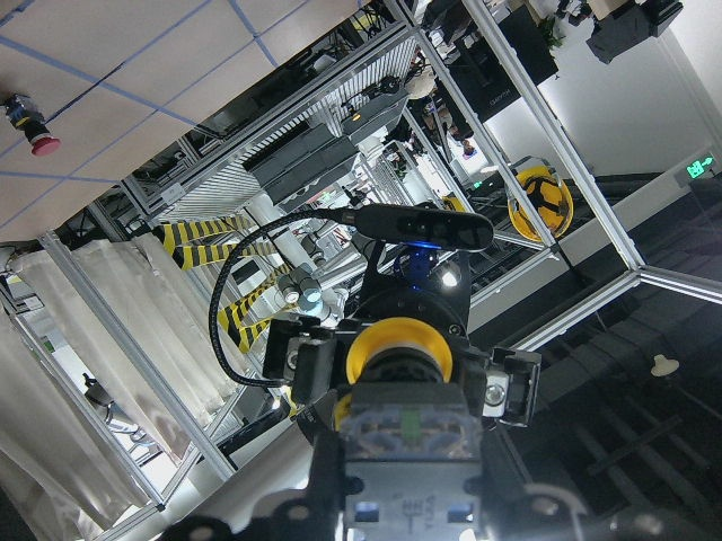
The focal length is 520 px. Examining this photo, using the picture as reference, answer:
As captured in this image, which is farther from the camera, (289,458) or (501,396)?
(289,458)

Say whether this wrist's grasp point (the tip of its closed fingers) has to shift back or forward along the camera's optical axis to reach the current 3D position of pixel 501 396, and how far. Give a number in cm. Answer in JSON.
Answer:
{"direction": "forward", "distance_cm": 6.0}

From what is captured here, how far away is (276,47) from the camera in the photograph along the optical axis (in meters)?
1.14

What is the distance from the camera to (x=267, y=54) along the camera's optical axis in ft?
3.75

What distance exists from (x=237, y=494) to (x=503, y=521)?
0.56 metres

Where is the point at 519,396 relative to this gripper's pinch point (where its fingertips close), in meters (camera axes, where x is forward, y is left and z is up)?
(0.064, -0.054, 0.005)

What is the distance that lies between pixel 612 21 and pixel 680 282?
1262mm

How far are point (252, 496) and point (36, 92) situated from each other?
0.62 meters

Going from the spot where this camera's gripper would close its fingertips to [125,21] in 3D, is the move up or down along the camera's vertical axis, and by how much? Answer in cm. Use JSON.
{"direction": "up", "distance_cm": 39.7}

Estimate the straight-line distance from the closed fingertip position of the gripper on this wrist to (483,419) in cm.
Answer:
7.3

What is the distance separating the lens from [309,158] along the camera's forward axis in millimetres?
2147

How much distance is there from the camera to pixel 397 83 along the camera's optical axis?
2387mm

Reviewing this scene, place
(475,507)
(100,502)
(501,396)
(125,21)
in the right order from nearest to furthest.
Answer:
(475,507)
(501,396)
(125,21)
(100,502)

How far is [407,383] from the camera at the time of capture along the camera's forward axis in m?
0.15

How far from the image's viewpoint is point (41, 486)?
6.961 feet

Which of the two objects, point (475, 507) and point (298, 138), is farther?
point (298, 138)

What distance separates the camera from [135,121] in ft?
3.37

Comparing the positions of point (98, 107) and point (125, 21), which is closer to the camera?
point (125, 21)

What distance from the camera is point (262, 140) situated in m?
1.91

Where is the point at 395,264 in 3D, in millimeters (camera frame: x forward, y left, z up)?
(326, -20, 5)

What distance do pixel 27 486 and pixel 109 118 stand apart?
6.097 feet

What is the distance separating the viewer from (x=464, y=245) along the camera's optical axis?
322 millimetres

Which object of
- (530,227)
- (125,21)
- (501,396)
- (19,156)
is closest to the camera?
(501,396)

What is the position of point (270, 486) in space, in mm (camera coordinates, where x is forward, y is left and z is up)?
(595, 107, -243)

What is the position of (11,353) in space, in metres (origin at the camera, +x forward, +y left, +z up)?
(2.147, 1.450, -0.333)

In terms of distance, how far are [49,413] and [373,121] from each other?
1912 mm

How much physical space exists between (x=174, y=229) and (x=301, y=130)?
63.8cm
